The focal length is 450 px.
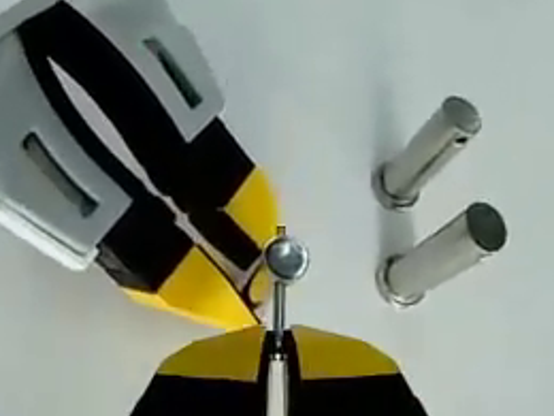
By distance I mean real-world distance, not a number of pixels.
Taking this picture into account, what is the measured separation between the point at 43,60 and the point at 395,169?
158 millimetres

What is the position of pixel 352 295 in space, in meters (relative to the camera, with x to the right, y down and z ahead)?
(0.033, 0.039, 0.193)

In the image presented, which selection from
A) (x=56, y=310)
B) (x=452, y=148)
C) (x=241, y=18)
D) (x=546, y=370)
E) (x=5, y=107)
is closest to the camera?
(x=5, y=107)

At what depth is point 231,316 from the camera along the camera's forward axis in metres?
0.140

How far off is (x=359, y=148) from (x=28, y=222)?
0.169 m

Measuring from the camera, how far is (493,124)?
26.9cm

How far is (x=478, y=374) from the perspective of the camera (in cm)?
19.1

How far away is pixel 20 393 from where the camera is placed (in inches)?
5.43

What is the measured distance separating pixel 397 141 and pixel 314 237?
7.9cm

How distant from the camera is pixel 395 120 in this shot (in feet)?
0.804

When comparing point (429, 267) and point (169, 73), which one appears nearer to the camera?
point (169, 73)

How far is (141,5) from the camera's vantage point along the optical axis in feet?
0.399

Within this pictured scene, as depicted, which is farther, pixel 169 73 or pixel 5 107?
pixel 169 73

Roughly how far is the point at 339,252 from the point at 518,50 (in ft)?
0.857

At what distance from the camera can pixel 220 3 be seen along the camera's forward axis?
0.250m

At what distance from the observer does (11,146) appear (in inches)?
3.80

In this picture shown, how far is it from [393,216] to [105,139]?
0.141 meters

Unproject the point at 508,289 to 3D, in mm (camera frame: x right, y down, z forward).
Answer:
(122, 47, 216)

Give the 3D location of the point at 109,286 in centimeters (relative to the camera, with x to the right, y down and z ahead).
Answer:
(-6.4, 3.2, 16.6)

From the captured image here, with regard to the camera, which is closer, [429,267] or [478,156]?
[429,267]

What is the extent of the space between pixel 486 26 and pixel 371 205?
0.224m

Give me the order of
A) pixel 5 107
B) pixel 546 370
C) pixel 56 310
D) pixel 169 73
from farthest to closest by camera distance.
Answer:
pixel 546 370
pixel 56 310
pixel 169 73
pixel 5 107

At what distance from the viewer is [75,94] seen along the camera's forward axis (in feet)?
0.646
